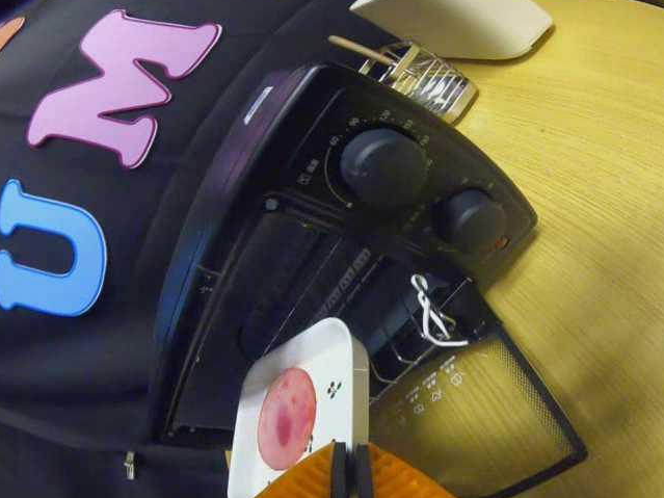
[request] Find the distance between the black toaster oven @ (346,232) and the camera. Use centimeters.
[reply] 16.3
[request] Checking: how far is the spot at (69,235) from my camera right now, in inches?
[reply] 22.5
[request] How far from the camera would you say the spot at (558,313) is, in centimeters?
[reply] 18.4
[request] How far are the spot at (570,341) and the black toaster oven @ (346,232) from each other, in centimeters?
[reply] 15.9
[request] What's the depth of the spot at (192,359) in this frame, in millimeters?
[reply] 175
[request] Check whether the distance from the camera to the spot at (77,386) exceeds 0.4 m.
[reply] Yes
